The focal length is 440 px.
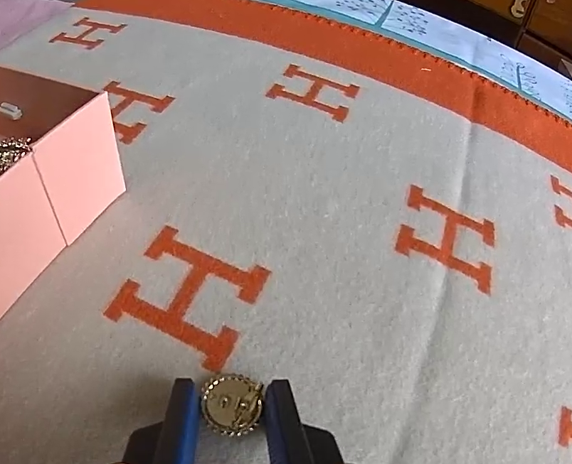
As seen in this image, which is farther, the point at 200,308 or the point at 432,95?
the point at 432,95

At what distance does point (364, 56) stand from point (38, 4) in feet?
2.122

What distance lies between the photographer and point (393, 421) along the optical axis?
12.6 centimetres

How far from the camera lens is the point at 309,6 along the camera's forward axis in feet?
1.109

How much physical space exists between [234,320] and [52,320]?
0.063 metres

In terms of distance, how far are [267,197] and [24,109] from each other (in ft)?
0.374

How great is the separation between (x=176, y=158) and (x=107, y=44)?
5.41 inches

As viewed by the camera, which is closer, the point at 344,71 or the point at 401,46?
the point at 344,71

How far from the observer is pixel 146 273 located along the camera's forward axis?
0.488ft

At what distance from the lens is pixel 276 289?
152 mm

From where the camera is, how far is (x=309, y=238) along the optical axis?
0.169m

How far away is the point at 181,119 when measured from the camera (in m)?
0.209

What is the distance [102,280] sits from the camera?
144mm

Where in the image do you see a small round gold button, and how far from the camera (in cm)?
(230, 405), 11.8 cm

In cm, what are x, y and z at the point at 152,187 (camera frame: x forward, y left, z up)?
(17.6, 5.5, 1.9)

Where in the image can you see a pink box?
(1,245)

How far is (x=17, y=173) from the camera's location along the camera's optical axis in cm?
11.3

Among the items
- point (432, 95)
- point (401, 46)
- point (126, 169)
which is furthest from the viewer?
point (401, 46)

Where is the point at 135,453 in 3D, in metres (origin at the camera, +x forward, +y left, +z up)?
(0.081, 0.032, -0.047)
